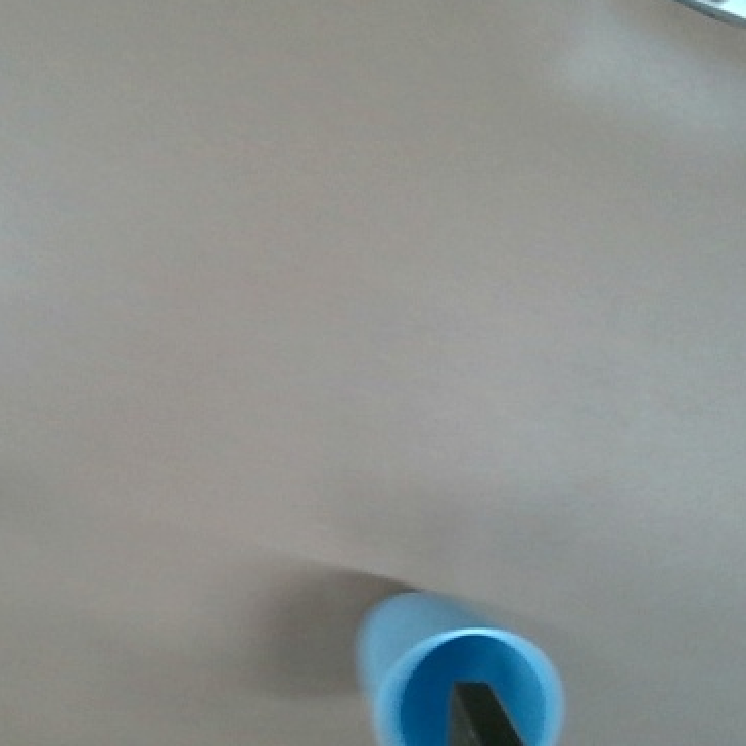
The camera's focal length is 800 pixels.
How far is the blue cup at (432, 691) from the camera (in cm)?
33.3
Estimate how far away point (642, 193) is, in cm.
43.0
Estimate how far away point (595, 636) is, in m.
0.446
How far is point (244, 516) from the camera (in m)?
0.428
